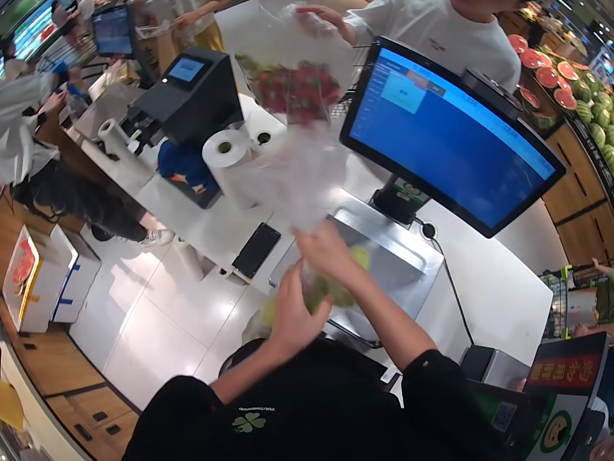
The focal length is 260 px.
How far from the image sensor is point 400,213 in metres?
0.701

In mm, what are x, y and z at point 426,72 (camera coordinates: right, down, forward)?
(170, -230, 295)

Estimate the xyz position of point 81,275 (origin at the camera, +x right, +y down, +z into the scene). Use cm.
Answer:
(-127.1, 23.9, 102.3)

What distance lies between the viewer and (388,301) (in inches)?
13.91

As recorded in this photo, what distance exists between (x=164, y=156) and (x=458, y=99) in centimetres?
77.7

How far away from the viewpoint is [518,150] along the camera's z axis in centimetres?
27.7

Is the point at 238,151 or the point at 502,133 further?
the point at 238,151

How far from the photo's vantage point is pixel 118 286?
1197 millimetres

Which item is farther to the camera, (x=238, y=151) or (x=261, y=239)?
(x=261, y=239)

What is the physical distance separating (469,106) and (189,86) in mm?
556

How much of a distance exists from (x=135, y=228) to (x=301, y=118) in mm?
1195

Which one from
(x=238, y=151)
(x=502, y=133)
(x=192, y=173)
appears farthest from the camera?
(x=192, y=173)

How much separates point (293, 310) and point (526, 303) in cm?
92.7

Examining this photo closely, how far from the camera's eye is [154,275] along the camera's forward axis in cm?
130.6

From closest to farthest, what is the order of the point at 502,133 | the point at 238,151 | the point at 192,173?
the point at 502,133
the point at 238,151
the point at 192,173

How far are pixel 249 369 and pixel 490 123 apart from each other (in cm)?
52.0

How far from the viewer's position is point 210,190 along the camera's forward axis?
748mm

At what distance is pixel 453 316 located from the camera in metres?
0.687

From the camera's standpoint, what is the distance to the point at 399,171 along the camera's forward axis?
438 mm

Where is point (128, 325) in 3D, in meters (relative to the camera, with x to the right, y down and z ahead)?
(-1.010, 0.520, 1.132)

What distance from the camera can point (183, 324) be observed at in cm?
127.4

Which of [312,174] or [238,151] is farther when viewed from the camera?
[238,151]

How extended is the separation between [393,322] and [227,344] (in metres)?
1.149
